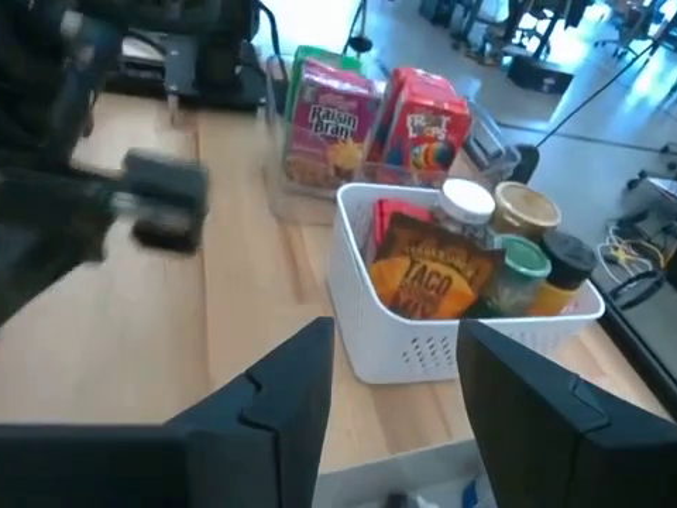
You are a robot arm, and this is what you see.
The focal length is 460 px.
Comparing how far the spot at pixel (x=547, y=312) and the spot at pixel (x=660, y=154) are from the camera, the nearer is the spot at pixel (x=547, y=312).
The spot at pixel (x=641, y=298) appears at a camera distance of 180.3 cm.
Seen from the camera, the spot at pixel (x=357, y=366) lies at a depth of 33.5 cm.
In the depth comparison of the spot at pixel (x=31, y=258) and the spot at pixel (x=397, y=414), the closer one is the spot at pixel (x=31, y=258).
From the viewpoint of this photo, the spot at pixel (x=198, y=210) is 20.3 cm away.
